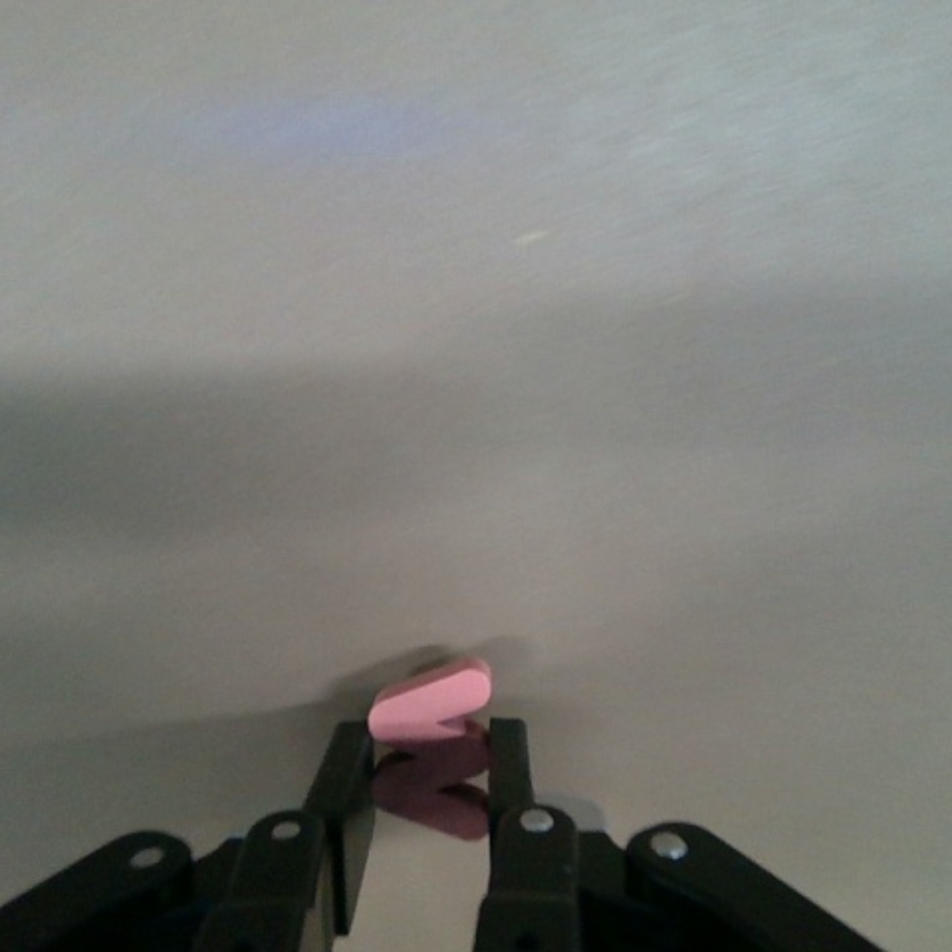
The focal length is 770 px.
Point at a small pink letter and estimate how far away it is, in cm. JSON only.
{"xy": [431, 701], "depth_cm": 15.1}
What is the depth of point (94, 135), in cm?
13.7
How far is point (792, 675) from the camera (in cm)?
18.1
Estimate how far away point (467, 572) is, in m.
0.17
